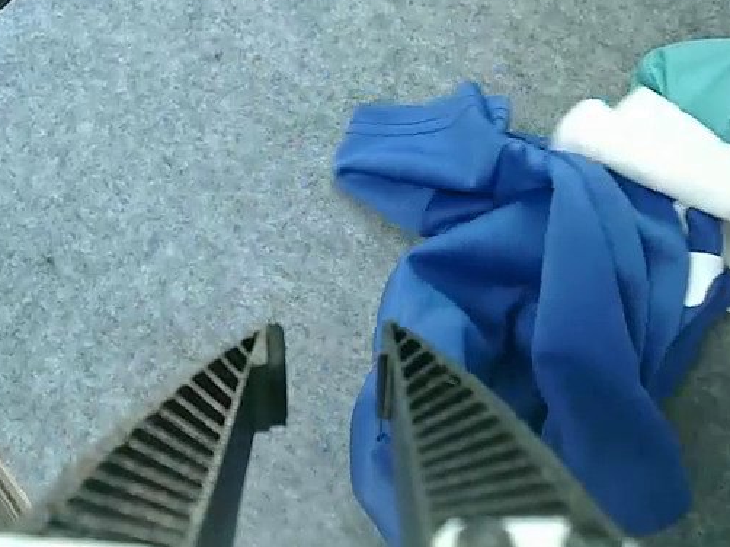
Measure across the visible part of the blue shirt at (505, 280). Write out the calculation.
Real span ≈ 17.6 cm
Endpoints: (337, 184), (679, 380)
Span in pixels = √((679 - 337)² + (380 - 184)²) = 394 px
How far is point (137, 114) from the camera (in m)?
0.367
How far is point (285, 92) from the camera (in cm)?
35.9
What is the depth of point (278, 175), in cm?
34.3
